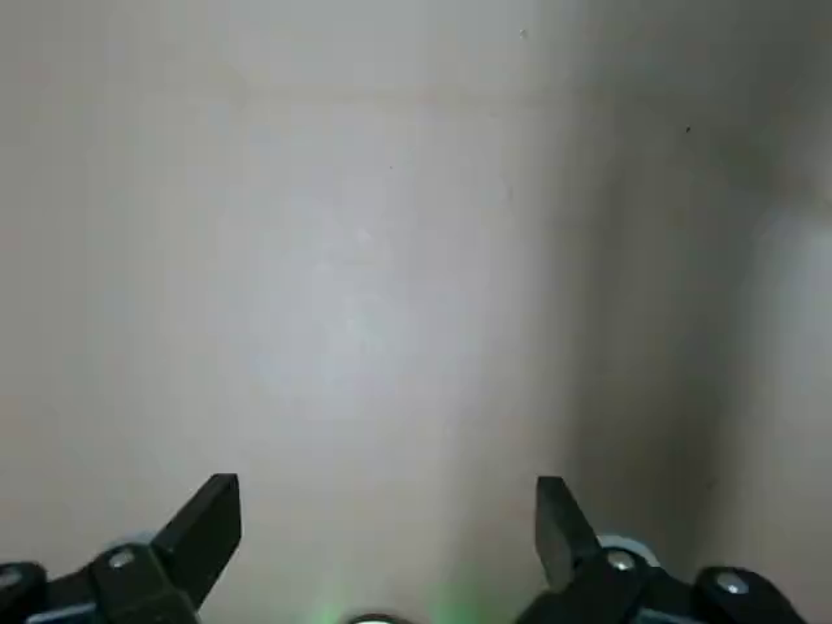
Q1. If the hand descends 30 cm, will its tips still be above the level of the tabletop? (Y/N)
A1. Y

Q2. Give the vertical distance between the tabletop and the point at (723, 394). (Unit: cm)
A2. 0.0

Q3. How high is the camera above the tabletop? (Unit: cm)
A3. 55.2

